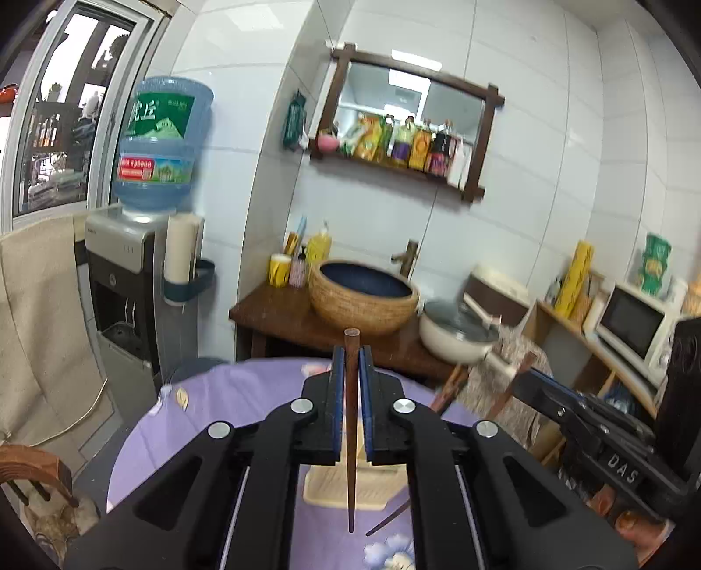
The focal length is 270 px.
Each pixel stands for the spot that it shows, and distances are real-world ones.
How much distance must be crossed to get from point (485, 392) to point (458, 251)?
0.62 m

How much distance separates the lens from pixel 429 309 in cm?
86.5

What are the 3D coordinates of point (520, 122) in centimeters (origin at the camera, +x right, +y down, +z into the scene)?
(78.7, -74.5, 89.4)

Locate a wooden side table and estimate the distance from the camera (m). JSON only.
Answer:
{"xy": [307, 325], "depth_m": 0.831}

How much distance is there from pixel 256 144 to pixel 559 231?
137.5 cm

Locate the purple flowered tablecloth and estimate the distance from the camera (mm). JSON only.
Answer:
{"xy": [228, 404], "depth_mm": 443}

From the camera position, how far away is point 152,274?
570mm

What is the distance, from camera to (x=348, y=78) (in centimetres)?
93.4

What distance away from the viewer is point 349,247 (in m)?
1.17

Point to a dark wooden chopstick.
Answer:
[351,439]

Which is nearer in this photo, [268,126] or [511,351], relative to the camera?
[268,126]

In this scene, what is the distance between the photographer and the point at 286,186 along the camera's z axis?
1.00 meters

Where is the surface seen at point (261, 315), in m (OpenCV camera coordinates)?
(-0.279, 0.098, 0.812)

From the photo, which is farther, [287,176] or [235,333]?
[287,176]

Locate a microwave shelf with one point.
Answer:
(593, 349)

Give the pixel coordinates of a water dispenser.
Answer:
[127, 281]

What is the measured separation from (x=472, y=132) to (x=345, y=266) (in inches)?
32.33

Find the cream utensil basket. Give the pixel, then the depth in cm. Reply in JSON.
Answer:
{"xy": [327, 488], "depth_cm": 28.9}

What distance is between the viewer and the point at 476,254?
1121mm

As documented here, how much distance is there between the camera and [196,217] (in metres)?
0.61

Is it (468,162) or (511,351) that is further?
(468,162)

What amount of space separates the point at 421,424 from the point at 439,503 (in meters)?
0.03

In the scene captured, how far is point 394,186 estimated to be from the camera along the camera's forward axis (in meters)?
1.07
